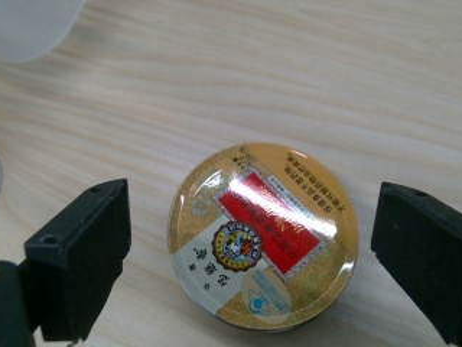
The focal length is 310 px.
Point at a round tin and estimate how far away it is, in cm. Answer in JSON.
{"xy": [264, 237], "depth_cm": 11.3}
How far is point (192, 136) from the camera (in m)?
0.159
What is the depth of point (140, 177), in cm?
15.1
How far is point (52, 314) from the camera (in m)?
0.064
